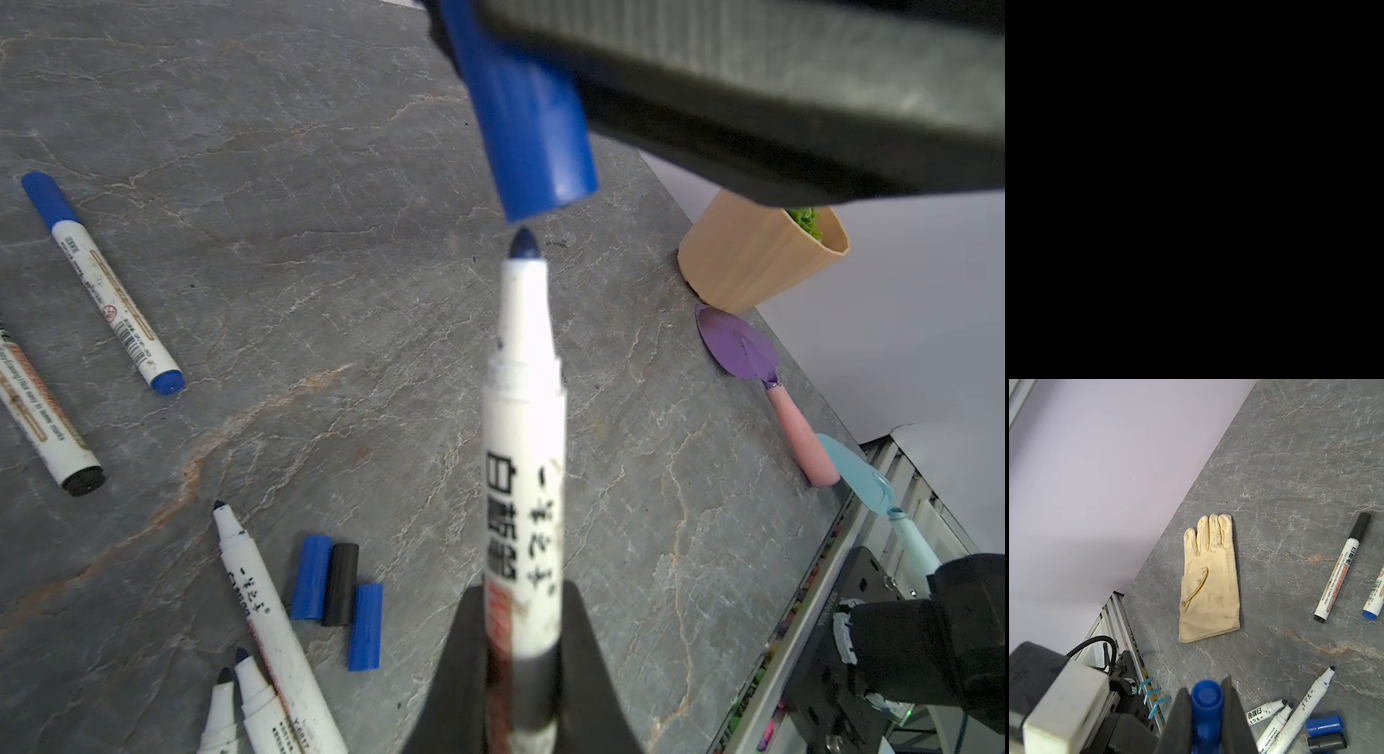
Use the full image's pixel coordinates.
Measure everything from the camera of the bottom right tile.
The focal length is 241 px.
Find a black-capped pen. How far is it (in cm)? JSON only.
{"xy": [1343, 567], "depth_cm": 28.8}
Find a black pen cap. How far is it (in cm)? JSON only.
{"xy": [1326, 743], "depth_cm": 23.6}
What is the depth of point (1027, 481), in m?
0.52
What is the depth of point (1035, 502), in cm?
53.9
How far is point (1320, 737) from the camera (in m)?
0.24
